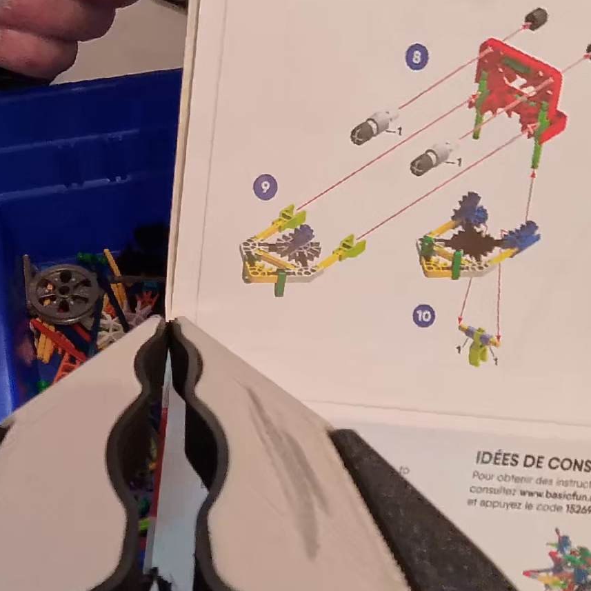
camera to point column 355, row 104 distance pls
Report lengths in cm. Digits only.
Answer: 16.3
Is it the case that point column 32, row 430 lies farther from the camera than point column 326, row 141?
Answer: No.
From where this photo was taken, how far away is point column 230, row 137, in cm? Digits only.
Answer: 15.1
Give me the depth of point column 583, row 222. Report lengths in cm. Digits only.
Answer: 17.5
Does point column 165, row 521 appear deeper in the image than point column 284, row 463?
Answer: Yes.
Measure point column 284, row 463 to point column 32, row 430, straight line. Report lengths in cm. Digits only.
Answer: 4.3
